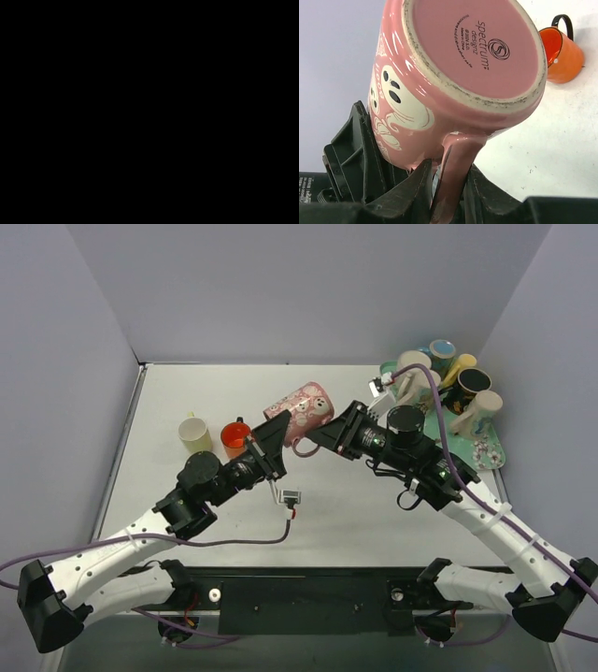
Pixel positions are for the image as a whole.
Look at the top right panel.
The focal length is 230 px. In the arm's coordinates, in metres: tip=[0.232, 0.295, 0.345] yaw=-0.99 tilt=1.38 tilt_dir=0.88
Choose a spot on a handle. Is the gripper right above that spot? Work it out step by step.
Handle: pixel (455, 162)
Going straight down, the gripper lands at: (448, 164)
Gap right in the picture ≈ 0.035 m
Gap up in the picture ≈ -0.007 m
Picture right, in the arm's axes = (cos(yaw), sin(yaw)) = (cos(-0.99), sin(-0.99)) = (0.549, -0.836)
Picture up, in the arm's axes = (-sin(yaw), cos(yaw)) = (0.836, 0.549)
Move = gap right × picture right + gap up × picture up = 0.035 × (0.549, -0.836) + (-0.007) × (0.836, 0.549) = (0.013, -0.033) m
Target = tip + move = (0.232, 0.295) + (0.013, -0.033) = (0.245, 0.262) m
Distance to move = √(0.013² + (-0.033)²) = 0.035 m
Lined up (within 0.02 m)? 0.035 ≥ 0.02, so no
